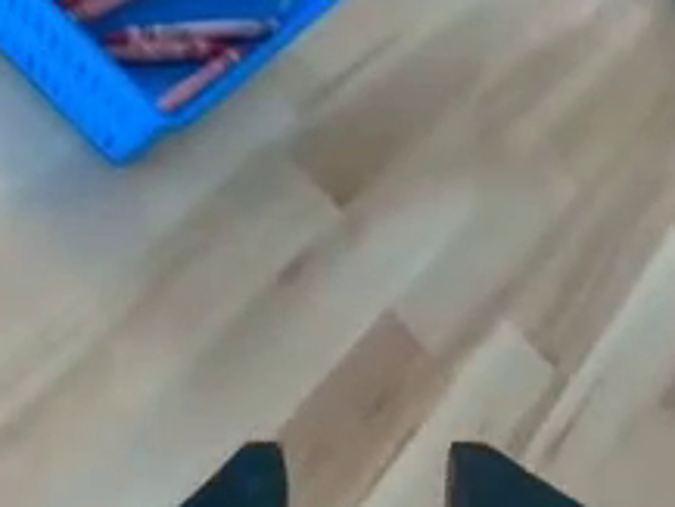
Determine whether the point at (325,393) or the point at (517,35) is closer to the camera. The point at (325,393)
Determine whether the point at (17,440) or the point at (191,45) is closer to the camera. The point at (17,440)
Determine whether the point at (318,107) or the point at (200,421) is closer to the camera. The point at (200,421)
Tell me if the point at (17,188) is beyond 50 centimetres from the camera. No
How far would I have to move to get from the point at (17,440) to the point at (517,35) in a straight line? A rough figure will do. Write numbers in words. Thirty-seven centimetres
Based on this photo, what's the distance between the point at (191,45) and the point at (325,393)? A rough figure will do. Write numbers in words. Sixteen centimetres
